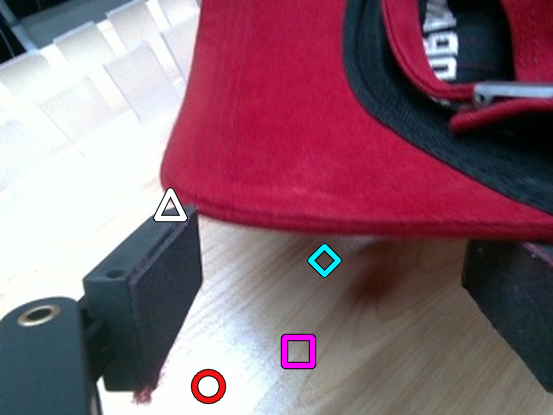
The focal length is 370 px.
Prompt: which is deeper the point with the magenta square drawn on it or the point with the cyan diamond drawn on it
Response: The point with the cyan diamond drawn on it.

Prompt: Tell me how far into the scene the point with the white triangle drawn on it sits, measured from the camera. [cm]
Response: 22.1 centimetres.

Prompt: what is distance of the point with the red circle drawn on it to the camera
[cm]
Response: 15.0 centimetres.

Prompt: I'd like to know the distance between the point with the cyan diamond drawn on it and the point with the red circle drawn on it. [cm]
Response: 7.3 centimetres.

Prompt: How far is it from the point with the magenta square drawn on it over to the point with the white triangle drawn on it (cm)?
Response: 11.6 centimetres.

